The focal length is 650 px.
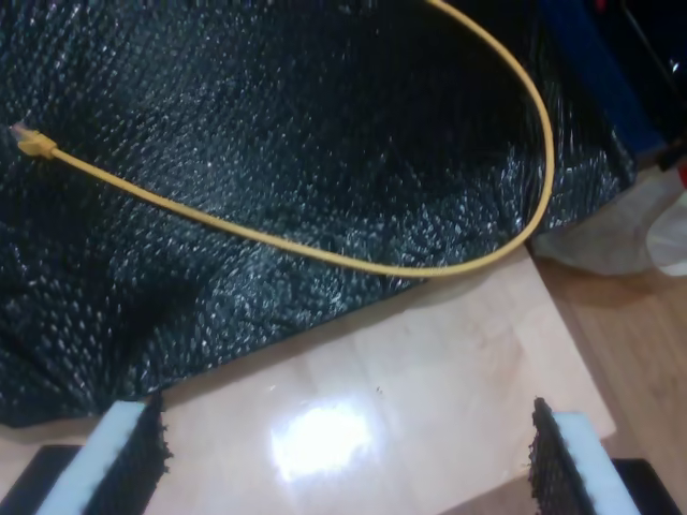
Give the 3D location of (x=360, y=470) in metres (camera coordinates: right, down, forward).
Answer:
(0.006, 0.156, 0.474)

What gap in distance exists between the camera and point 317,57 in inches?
21.27

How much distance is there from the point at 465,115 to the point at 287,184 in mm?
158

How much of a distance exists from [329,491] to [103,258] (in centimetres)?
22.9

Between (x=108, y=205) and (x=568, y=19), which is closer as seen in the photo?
(x=108, y=205)

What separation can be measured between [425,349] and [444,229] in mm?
95

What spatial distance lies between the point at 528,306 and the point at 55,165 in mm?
379

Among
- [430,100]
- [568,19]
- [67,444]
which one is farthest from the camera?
[568,19]

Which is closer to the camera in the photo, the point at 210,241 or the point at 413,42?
the point at 210,241

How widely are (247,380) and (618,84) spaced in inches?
17.22

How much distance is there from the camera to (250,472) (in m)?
0.464

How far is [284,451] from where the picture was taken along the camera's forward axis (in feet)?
1.546

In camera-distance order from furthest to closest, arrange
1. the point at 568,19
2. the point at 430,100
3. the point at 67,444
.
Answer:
the point at 568,19, the point at 430,100, the point at 67,444

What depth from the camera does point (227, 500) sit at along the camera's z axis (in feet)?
1.498

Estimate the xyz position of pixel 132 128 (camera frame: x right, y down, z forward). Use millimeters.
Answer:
(-167, -96, 502)

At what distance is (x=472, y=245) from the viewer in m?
0.495

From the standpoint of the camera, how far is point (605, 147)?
1.779ft

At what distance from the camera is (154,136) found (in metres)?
0.501

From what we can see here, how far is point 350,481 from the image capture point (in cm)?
47.1

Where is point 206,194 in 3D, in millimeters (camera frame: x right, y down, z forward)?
(-108, -45, 487)

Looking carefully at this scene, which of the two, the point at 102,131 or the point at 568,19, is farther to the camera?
the point at 568,19

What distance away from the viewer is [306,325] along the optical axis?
0.451 meters

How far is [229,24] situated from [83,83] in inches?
4.92
